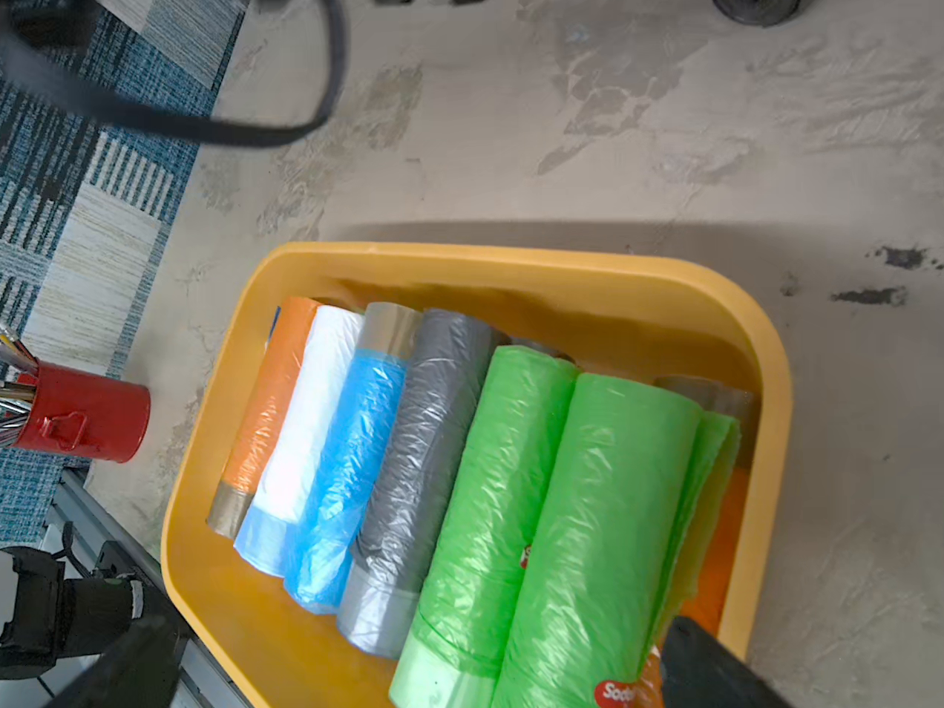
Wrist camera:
the white roll located at x=277, y=508 lateral offset from the fingertips ... Left by 8 cm.
distance from camera to the white roll located at x=277, y=508 ... 29 cm.
pre-approach TCP alignment for the storage box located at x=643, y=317 ... Right by 11 cm, up by 0 cm.
gap fingertips the blue roll located at x=351, y=461 ... 17 cm.
